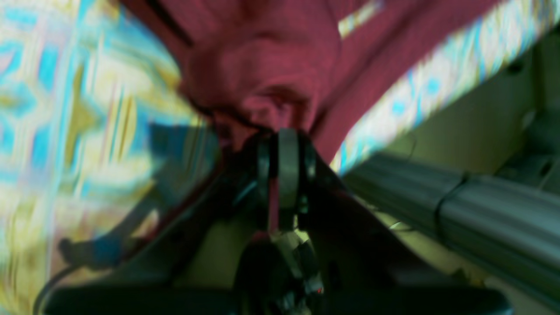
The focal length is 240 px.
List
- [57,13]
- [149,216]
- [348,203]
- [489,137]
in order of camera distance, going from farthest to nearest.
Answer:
[489,137] > [149,216] > [57,13] > [348,203]

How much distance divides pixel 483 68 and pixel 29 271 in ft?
1.196

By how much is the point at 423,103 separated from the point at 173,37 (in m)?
0.192

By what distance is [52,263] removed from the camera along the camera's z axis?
0.128 m

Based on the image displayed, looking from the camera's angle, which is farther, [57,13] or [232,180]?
[57,13]

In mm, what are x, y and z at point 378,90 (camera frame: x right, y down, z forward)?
(71, -52, 179)

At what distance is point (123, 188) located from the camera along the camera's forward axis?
13.2 centimetres

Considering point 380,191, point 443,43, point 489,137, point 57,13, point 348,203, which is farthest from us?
point 489,137

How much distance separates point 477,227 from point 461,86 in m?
0.127

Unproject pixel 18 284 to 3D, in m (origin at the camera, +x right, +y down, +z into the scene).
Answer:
(-0.143, 0.067, 0.124)

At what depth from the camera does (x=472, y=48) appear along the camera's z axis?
0.207 metres

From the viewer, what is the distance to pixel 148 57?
0.122m

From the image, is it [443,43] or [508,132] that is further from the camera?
[508,132]

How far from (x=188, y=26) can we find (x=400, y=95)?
15.9 centimetres

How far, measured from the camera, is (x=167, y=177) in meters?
0.139

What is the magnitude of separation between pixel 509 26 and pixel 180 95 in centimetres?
29.7

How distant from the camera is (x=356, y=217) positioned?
2.75 inches

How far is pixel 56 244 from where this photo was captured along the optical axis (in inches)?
4.97

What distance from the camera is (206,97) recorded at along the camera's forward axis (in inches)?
4.87

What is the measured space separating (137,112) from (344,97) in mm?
131

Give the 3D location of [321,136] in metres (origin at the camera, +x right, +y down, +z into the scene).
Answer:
(0.026, -0.016, 0.166)

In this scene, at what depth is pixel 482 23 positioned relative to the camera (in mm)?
204

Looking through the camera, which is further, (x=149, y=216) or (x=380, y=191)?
(x=380, y=191)
